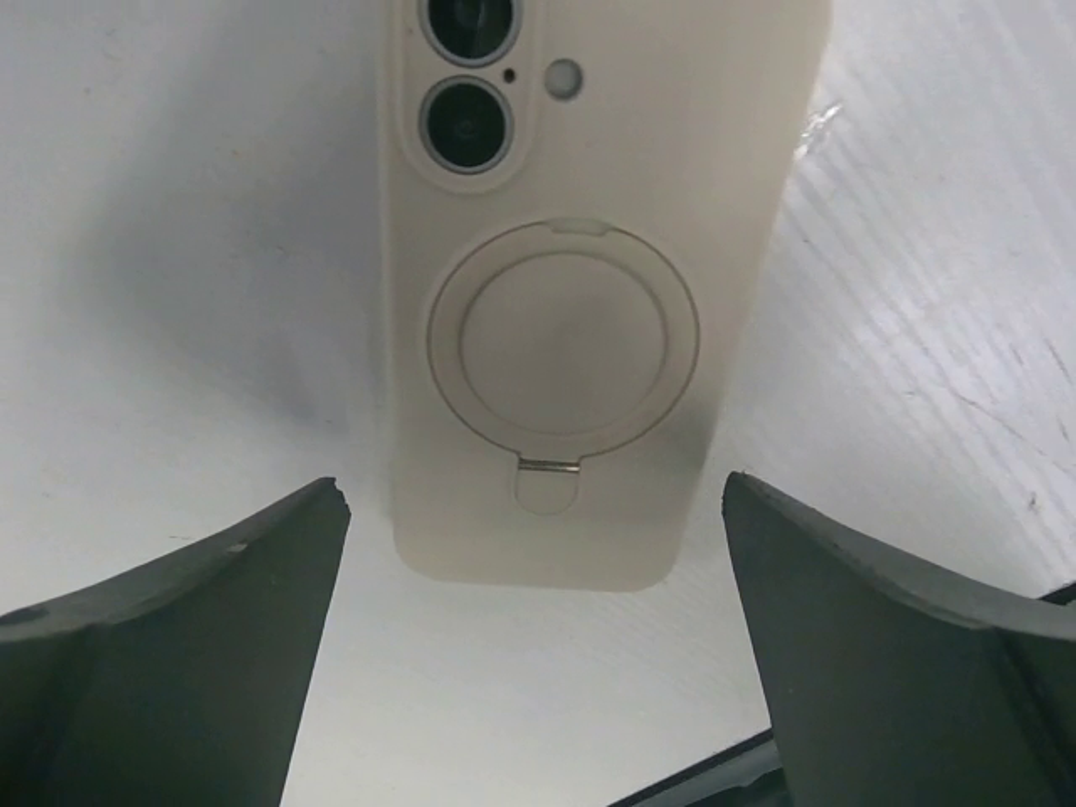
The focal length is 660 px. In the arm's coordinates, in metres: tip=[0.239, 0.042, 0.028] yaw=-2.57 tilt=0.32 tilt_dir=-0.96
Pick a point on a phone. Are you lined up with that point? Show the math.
Phone: pixel (589, 152)
Where the gripper would land: (534, 471)
Error right in the image ≈ 0.010 m
Error up in the image ≈ 0.072 m
Image right, in the arm's axes = (cos(yaw), sin(yaw)) = (cos(-2.57), sin(-2.57)) = (-0.841, -0.541)
Image up, in the arm's axes = (-sin(yaw), cos(yaw)) = (0.541, -0.841)
Move = error right × image right + error up × image up = 0.010 × (-0.841, -0.541) + 0.072 × (0.541, -0.841) = (0.031, -0.066) m
Target = tip + move = (0.239, 0.042) + (0.031, -0.066) = (0.270, -0.024) m
Distance to move = √(0.031² + (-0.066)²) = 0.073 m
Lined up (within 0.02 m)? 0.073 ≥ 0.02, so no
